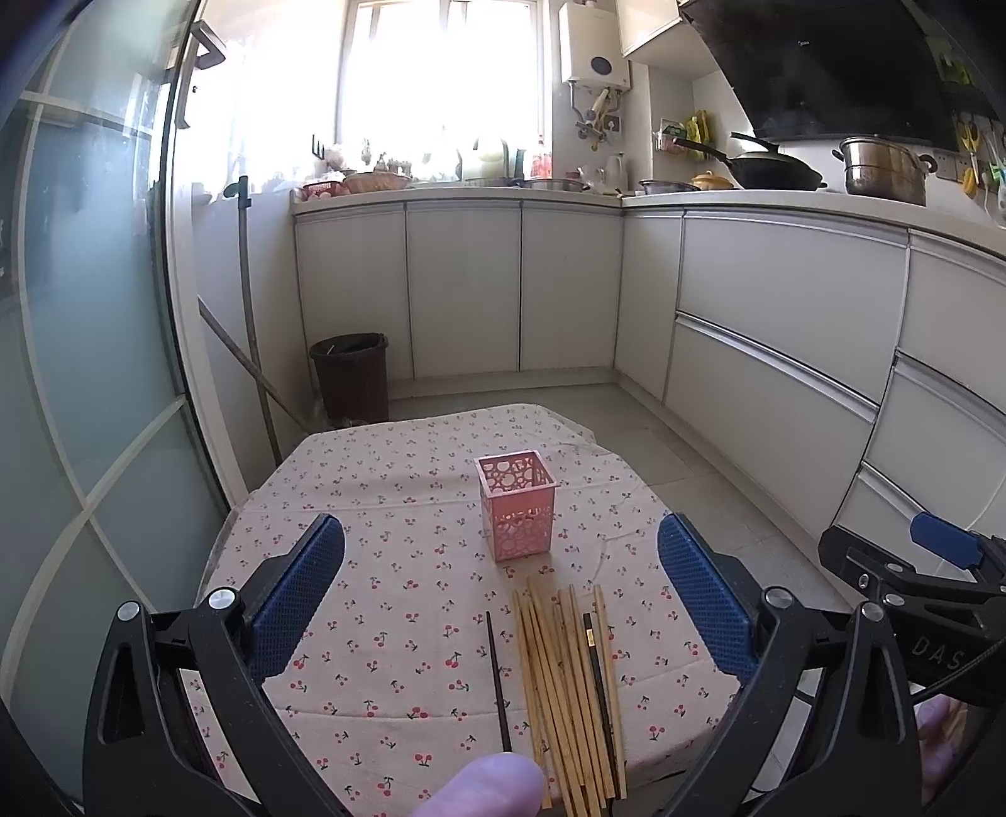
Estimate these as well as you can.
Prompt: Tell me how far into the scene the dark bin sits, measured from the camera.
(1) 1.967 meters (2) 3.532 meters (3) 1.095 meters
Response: (3)

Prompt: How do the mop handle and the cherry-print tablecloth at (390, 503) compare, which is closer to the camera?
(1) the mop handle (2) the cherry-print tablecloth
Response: (2)

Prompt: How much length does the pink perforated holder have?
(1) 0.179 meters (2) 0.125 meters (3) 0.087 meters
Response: (2)

